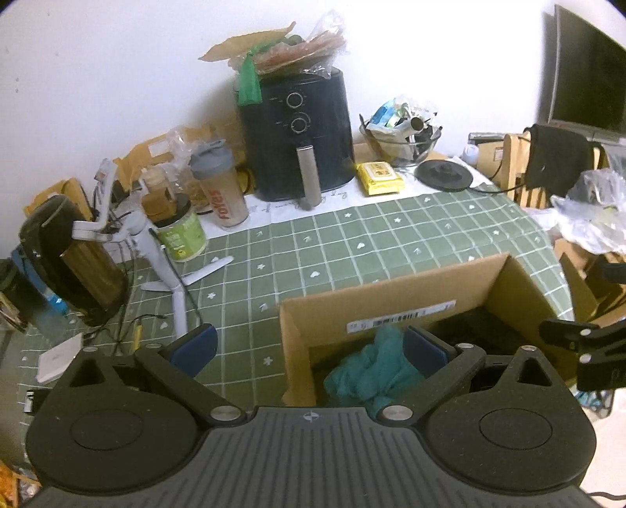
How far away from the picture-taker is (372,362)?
26.9cm

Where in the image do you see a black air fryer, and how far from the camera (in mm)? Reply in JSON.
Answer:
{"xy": [297, 129], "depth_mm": 550}

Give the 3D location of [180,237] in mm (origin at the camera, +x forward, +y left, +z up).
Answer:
(548, 265, 47)

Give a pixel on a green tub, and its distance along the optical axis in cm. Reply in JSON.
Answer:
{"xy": [183, 235], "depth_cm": 55.1}

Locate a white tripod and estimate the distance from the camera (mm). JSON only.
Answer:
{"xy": [164, 258], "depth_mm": 448}

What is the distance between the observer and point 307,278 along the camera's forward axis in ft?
1.69

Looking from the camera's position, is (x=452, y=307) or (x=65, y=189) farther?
(x=65, y=189)

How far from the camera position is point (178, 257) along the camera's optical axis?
583mm

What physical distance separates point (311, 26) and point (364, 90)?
282 mm

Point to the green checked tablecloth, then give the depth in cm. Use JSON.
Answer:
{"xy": [352, 238], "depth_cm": 56.9}

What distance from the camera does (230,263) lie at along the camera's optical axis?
569 mm

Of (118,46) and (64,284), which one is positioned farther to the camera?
(118,46)

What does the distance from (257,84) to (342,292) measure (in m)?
0.39

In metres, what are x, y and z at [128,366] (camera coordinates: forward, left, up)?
(0.078, 0.061, -0.035)

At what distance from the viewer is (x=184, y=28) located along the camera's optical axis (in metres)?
0.63

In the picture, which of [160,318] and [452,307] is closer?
[452,307]

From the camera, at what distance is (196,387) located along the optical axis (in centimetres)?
7.0

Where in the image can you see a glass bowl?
(403, 140)

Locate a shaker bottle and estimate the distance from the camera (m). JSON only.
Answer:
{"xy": [222, 187], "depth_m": 0.559}

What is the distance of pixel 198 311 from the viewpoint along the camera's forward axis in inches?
19.22

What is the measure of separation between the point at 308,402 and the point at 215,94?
3.035ft

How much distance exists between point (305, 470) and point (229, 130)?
946 mm

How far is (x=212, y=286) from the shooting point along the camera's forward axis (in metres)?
0.53
